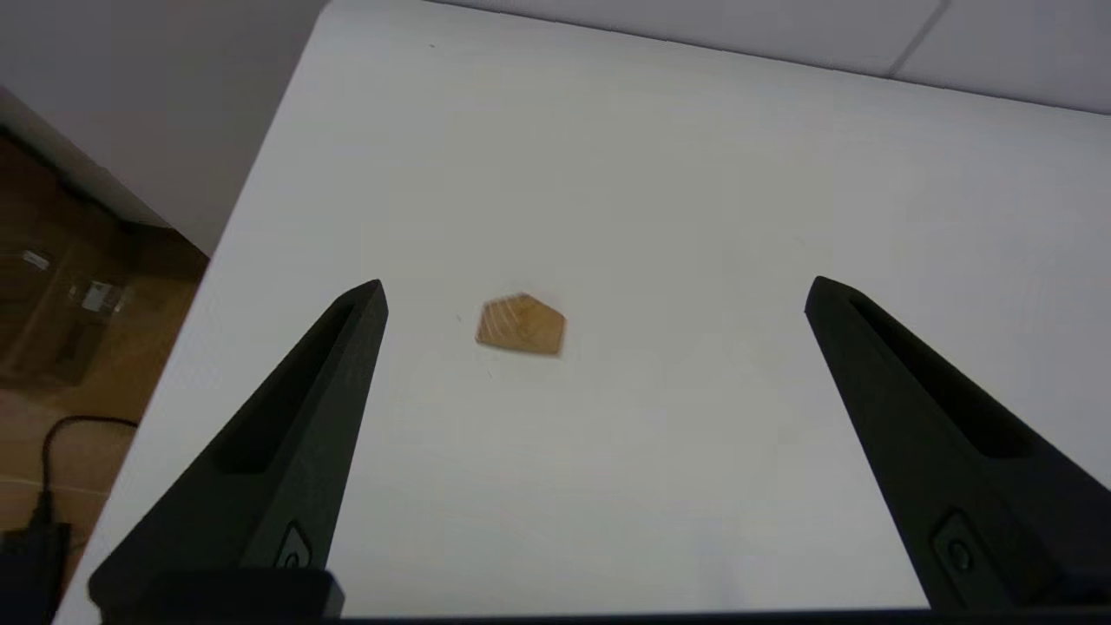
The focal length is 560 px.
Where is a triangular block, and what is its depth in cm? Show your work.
Location: (521, 324)
Opposite edges: (481, 315), (565, 331)
Size in the image = √((565 − 481)² + (331 − 315)²) = 86 px
Physical size ≈ 4.9 cm
Depth = focal length × physical size / size in the image = 560 × 4.9 / 86 = 31.9 cm
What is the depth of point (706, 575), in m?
0.282
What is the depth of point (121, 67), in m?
0.525
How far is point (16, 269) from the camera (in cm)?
85.5
